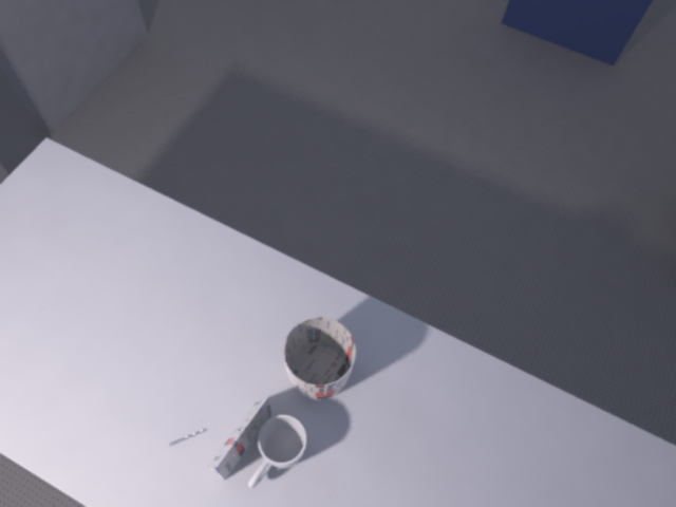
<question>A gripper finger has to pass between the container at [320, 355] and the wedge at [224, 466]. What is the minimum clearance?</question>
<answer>Approx. 4.8 cm</answer>
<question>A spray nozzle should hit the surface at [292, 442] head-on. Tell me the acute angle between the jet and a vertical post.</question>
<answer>Approx. 0 degrees</answer>
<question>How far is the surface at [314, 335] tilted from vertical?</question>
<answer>Approx. 5 degrees</answer>
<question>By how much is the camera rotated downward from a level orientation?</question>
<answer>Approx. 62 degrees</answer>
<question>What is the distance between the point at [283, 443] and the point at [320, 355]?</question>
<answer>Approx. 15.4 cm</answer>
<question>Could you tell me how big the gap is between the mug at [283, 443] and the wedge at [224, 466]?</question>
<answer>Approx. 1.0 cm</answer>
